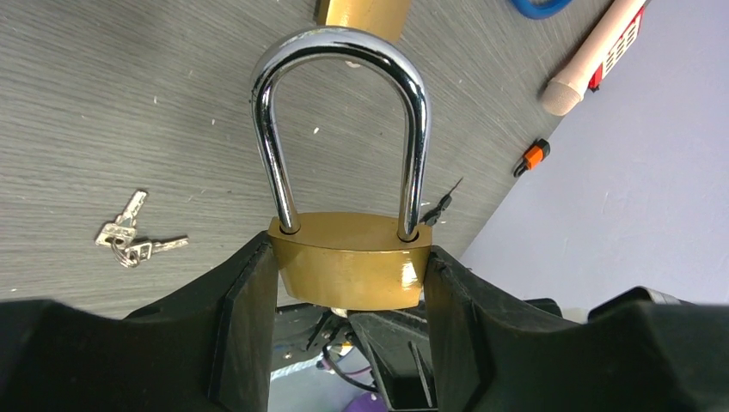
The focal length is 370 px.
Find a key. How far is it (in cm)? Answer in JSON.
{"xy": [140, 251], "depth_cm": 23.5}
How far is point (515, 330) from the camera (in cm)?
6.1
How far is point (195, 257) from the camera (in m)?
0.274
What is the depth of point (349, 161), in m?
0.329
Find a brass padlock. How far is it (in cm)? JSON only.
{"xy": [350, 255], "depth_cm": 12.0}
